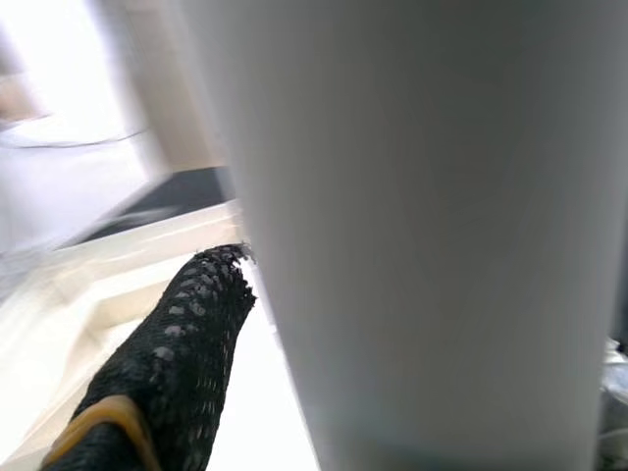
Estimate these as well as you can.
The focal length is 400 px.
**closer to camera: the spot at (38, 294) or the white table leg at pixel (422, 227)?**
The white table leg at pixel (422, 227).

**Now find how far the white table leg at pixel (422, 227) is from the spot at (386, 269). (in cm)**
0.6 centimetres.

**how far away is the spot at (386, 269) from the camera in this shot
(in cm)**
4.3 centimetres.

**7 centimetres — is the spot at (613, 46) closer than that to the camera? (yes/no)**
Yes.

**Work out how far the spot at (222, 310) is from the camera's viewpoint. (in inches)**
3.1 inches.

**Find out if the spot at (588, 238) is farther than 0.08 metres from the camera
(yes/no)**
No.

